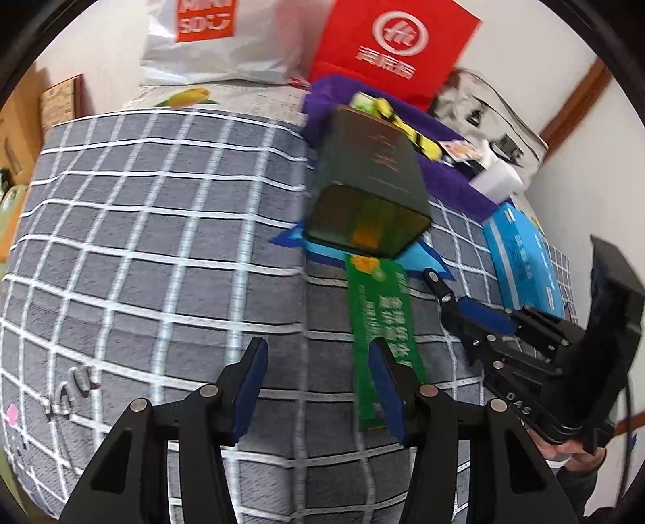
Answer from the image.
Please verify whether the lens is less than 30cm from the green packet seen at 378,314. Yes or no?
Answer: yes
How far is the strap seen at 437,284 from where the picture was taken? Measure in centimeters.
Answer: I'd say 19.8cm.
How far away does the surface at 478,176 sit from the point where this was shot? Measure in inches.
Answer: Roughly 10.4in from the viewpoint.
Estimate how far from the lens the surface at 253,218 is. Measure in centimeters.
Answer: 17.1cm from the camera.
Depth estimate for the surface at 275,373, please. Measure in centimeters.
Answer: Somewhere near 13.0cm.
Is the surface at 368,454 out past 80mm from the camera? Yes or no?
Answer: yes
